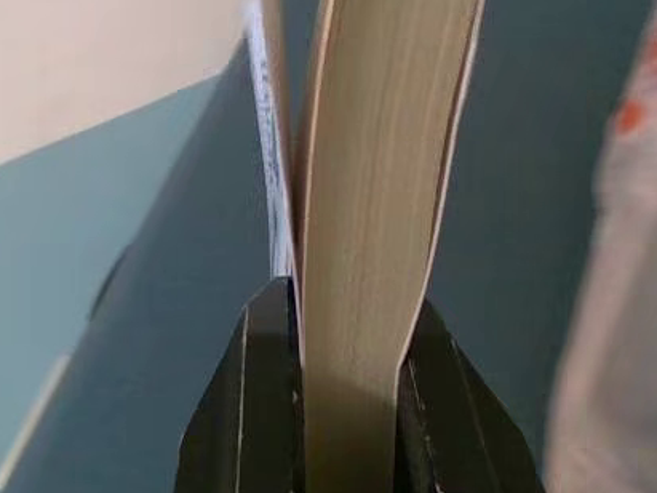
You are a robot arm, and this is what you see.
Q: Compute the depth of pixel (341,181) in camera coordinates.
A: 7.6 cm.
Q: Distance of the page block @ (384,202) from camera < 4 cm?
A: Nope.
Q: Estimate the distance between the camera and pixel (410,373).
A: 7.9 cm.
Q: Is it the case that pixel (574,437) is closer to the camera than pixel (400,84)?
A: Nope.
Q: Camera-to-pixel (350,368) range?
A: 7.8 cm.
Q: In the actual world, the page block @ (384,202) is how far from pixel (350,368)?
A: 2.0 cm.
